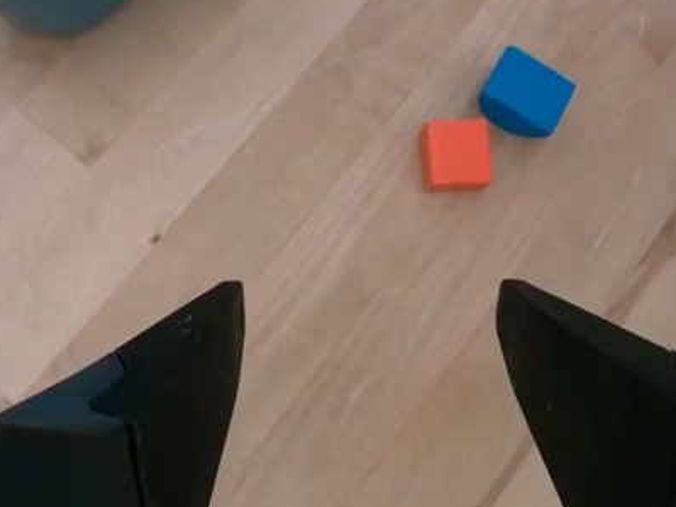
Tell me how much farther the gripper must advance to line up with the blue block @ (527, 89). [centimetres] 16.0 cm
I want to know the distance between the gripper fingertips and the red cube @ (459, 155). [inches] 6.2 in
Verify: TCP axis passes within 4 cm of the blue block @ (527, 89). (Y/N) N
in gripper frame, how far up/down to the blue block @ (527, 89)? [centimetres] 2.6 cm up
